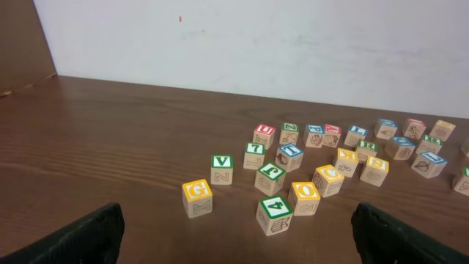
[request] Switching this landscape shot to portrait by rotating it 90 degrees to the right, is the small wooden cube at (198, 196) below or above the yellow-faced cube at (375, 171)?
[reply] above
[request] If the robot exchanged the positions of the small wooden cube at (198, 196) and the yellow-faced cube at (375, 171), would the small wooden cube at (198, 196) appear on the right or left of the yellow-faced cube at (375, 171)?
[reply] right
